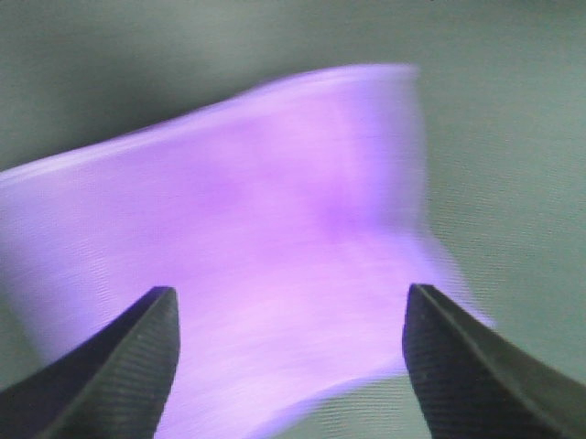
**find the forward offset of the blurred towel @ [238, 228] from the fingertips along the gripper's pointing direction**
approx. 4.0 inches

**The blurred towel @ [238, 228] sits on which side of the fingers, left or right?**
left

